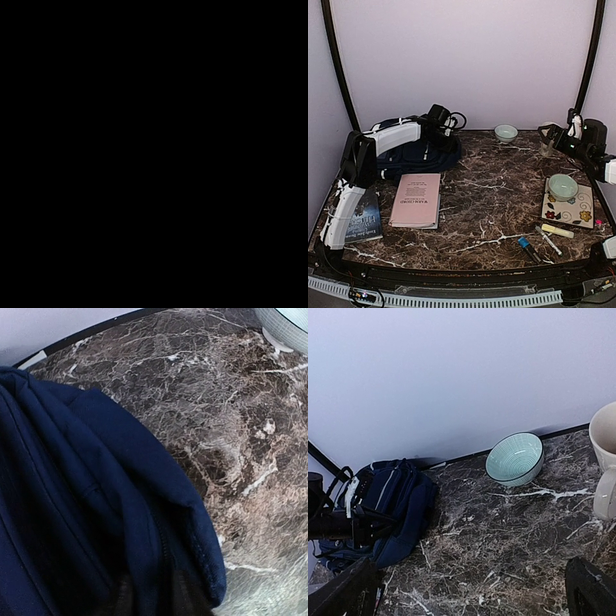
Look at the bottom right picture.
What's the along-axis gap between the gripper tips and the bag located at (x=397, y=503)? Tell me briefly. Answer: The gripper's remaining advance to be level with the bag located at (x=397, y=503) is 0.333 m.
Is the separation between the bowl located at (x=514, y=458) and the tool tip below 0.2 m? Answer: no
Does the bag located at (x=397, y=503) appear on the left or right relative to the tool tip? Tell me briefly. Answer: Horizontally, the bag located at (x=397, y=503) is offset from the gripper to the left.
